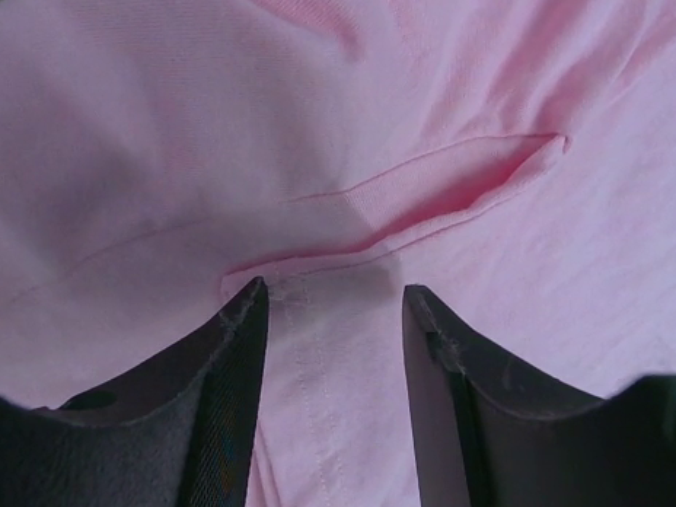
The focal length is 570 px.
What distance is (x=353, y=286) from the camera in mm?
168

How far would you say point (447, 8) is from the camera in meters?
0.14

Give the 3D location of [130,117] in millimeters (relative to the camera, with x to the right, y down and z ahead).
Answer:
(-46, -31, 127)

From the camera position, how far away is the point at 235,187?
0.14 metres

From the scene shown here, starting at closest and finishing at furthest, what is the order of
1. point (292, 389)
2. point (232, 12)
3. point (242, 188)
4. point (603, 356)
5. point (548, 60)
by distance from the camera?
point (232, 12) → point (242, 188) → point (548, 60) → point (292, 389) → point (603, 356)

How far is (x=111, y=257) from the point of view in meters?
0.14

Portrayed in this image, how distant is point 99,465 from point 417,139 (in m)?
0.12

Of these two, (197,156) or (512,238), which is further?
(512,238)

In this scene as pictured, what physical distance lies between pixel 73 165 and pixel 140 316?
0.04 metres

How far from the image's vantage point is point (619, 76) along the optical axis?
0.17 m

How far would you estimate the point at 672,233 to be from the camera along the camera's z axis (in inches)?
8.64

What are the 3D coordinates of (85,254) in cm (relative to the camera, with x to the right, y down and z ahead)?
(-6.1, 0.0, 14.0)

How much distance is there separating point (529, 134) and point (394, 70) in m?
0.05

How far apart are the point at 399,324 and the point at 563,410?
0.11 m

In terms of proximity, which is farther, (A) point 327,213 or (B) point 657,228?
(B) point 657,228

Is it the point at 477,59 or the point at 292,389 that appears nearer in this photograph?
the point at 477,59

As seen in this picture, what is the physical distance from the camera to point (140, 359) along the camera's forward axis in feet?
0.52

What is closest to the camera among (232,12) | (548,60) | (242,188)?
(232,12)

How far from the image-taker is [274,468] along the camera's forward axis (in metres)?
0.20

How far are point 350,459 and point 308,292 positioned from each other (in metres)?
0.08

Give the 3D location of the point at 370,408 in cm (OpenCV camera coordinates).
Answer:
(1.1, 5.3, 20.1)

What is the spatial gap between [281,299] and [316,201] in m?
0.03

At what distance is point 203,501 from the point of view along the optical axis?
0.249ft
